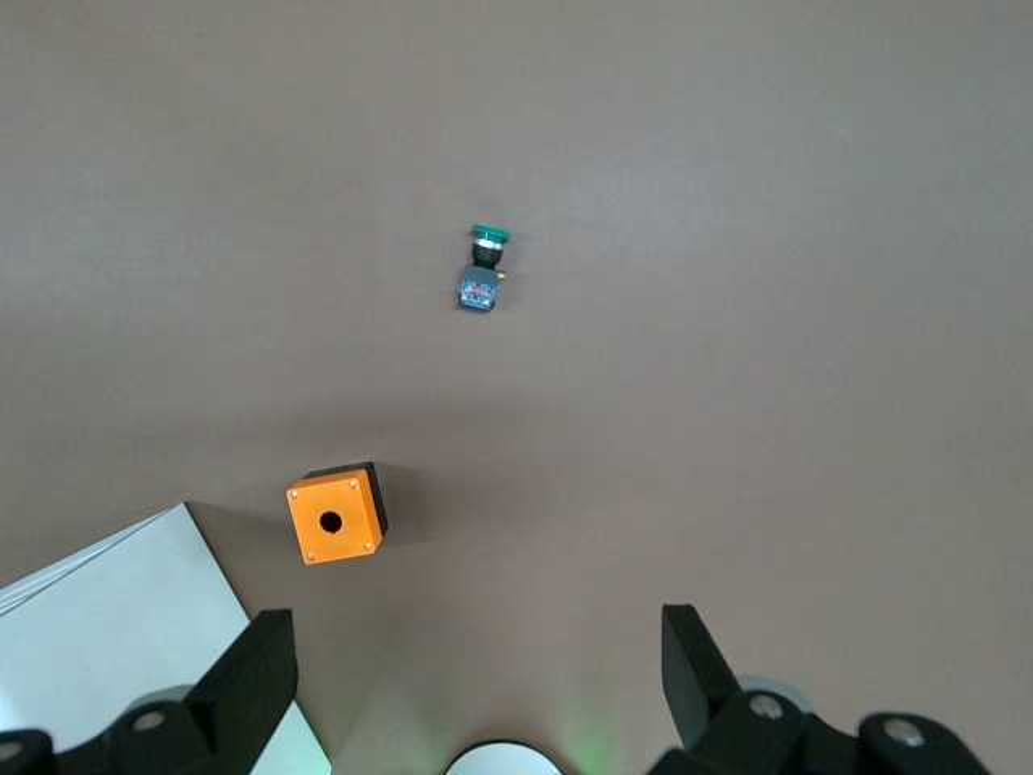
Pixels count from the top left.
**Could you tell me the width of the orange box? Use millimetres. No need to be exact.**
~85 mm

